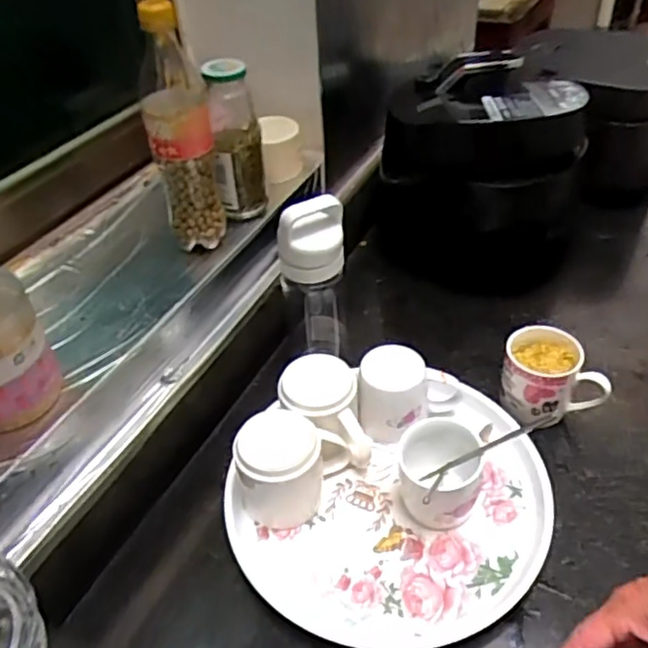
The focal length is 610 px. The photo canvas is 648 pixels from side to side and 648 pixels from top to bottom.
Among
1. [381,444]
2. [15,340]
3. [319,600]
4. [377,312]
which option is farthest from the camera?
[377,312]

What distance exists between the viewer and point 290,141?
73.6 centimetres

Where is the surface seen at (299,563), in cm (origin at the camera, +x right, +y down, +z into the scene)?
(-2.3, 22.0, 55.7)

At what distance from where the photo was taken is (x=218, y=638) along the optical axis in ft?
1.69

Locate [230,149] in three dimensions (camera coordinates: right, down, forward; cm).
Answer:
(-9.8, -18.3, 63.6)

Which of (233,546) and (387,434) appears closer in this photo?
(233,546)

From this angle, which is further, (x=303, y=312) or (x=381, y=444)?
(x=303, y=312)

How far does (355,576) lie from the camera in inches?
21.62

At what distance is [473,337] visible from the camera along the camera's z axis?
77.8 centimetres

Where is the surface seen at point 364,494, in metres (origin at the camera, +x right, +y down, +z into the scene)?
(0.041, 0.172, 0.614)

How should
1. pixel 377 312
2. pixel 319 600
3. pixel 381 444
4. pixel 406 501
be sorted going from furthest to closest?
pixel 377 312, pixel 381 444, pixel 406 501, pixel 319 600

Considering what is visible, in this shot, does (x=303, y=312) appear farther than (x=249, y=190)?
Yes

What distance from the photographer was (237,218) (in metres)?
0.69

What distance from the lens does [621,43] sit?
102.3 centimetres

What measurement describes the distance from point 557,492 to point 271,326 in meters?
0.36

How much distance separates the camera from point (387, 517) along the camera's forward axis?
592 millimetres

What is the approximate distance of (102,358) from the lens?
0.55m

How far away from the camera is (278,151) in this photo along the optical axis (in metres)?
0.73

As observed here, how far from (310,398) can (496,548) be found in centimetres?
22.1

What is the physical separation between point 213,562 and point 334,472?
145 mm

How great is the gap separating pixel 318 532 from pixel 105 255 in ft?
1.21

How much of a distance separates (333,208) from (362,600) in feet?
1.21

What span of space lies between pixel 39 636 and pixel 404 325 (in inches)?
21.94
